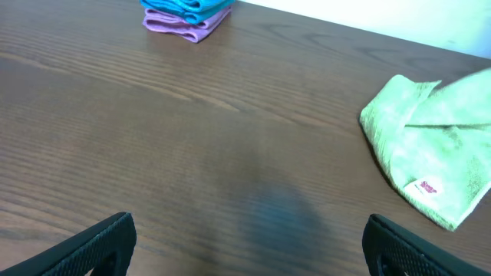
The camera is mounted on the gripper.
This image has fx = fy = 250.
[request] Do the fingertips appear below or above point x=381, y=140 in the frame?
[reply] In the frame, the fingertips are below point x=381, y=140.
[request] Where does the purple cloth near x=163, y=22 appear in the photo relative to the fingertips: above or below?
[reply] In the photo, the purple cloth near x=163, y=22 is above the fingertips.
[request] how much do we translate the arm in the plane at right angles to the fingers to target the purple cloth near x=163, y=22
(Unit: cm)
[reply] That's 13.8 centimetres left and 6.4 centimetres up.
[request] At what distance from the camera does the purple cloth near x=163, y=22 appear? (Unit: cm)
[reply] I'd estimate 40.5 centimetres.
